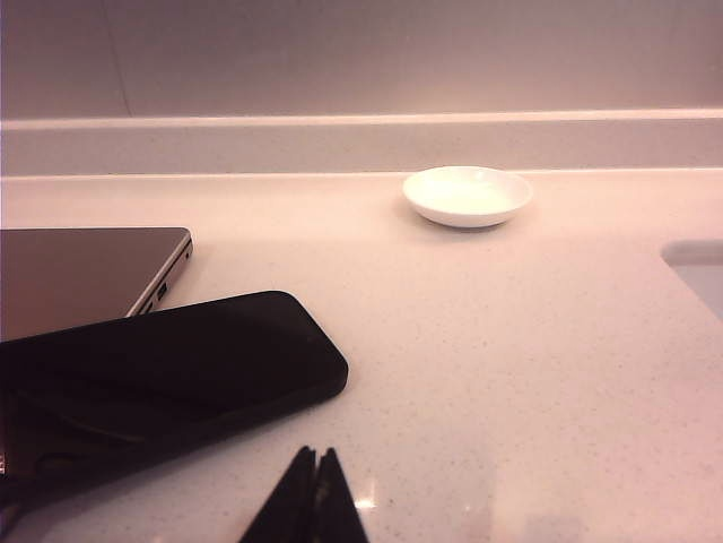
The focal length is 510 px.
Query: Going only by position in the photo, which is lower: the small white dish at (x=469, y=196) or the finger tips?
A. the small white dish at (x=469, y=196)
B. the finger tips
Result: B. the finger tips
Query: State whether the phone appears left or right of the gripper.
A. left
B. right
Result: A. left
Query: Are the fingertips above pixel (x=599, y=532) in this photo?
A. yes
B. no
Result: A. yes
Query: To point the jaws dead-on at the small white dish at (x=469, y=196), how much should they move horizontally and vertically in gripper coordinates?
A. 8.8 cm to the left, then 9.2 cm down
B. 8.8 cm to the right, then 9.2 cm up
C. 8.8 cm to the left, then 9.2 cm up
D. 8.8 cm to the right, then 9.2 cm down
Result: D. 8.8 cm to the right, then 9.2 cm down
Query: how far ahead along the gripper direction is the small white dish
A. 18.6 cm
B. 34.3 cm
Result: B. 34.3 cm
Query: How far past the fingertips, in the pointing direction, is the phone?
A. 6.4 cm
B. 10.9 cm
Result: B. 10.9 cm
